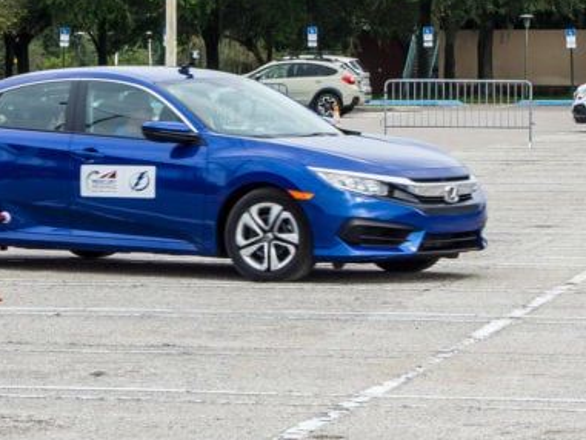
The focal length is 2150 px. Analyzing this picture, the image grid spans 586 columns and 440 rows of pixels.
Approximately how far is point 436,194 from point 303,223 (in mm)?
977

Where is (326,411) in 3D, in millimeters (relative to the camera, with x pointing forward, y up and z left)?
(9848, -868, -152)

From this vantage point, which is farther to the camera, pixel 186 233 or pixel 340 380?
pixel 186 233

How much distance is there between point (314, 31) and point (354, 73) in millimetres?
15741

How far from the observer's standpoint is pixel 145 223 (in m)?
15.7

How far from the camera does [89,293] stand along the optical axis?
49.1ft

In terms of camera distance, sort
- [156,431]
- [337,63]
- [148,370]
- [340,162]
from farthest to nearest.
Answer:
1. [337,63]
2. [340,162]
3. [148,370]
4. [156,431]

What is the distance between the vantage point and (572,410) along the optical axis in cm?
994

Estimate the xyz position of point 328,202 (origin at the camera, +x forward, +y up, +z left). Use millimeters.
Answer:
(15159, 125, -248)

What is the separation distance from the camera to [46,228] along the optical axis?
52.6 ft

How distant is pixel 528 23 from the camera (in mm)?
77600

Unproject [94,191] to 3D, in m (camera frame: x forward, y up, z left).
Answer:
(15.81, 0.21, 1.46)

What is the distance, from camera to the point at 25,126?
1621cm

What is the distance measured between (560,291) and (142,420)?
20.2 ft

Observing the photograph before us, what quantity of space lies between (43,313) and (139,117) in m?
2.59

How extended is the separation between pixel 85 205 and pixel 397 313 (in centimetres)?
308

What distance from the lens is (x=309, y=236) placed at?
15.3 meters

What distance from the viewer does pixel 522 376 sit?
11031 millimetres

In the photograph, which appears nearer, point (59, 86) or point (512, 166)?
point (59, 86)

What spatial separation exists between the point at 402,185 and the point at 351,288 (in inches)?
32.3

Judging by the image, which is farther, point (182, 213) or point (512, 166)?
point (512, 166)

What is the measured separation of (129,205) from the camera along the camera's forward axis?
51.7 feet

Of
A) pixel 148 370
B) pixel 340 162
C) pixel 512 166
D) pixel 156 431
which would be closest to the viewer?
pixel 156 431
